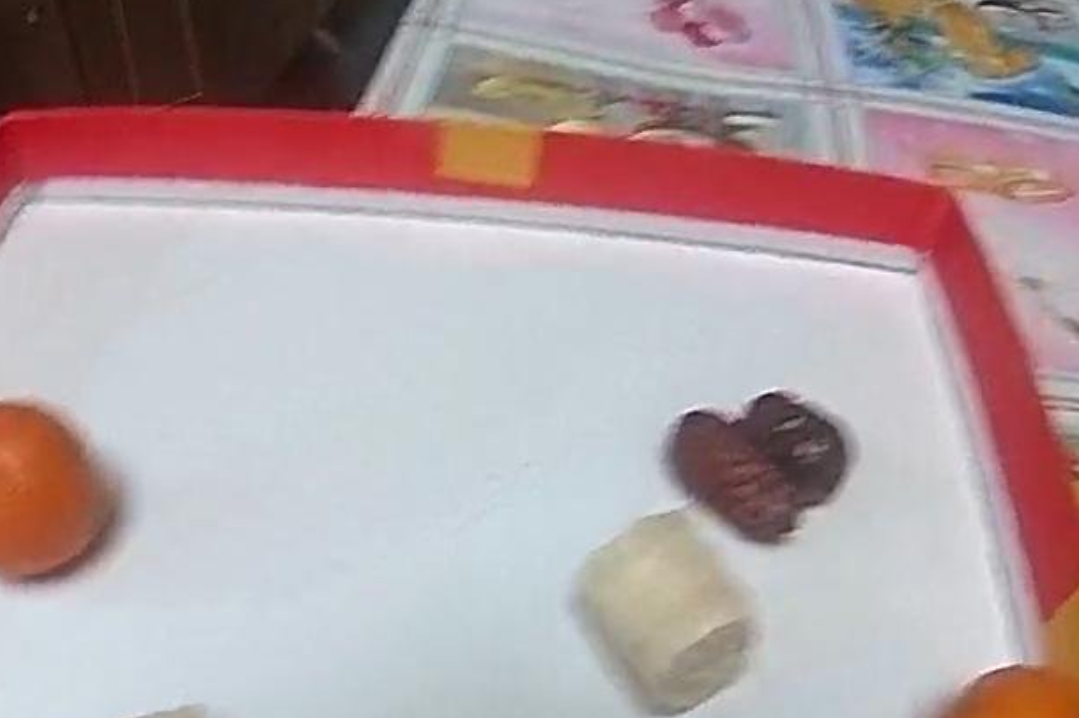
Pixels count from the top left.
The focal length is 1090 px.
With the beige rough chunk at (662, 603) as the reference, is the red-rimmed white tray at (368, 372) to its left or right in the image? -> left
If the fingers spread to 5 centimeters, is the beige rough chunk too wide for them? -> no
If you start at the beige rough chunk and move toward the red-rimmed white tray at (368, 372) in the picture, do you go down or up? -> up
